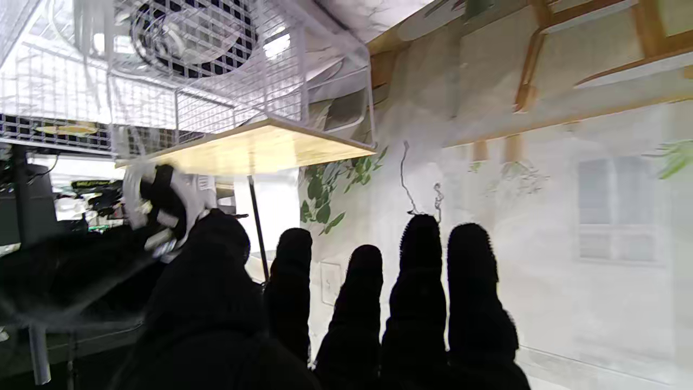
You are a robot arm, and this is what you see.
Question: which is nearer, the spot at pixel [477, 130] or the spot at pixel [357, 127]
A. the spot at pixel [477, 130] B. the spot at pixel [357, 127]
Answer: A.

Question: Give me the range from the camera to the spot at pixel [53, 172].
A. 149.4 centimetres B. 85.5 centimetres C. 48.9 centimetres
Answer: A.

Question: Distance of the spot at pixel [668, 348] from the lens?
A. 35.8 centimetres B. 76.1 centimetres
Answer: A.

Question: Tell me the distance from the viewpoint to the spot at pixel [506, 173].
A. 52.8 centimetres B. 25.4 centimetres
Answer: A.

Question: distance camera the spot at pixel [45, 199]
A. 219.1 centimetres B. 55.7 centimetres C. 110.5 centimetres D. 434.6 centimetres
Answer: C.

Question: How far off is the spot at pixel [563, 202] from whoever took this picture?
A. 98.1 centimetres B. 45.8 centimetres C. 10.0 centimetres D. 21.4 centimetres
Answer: B.

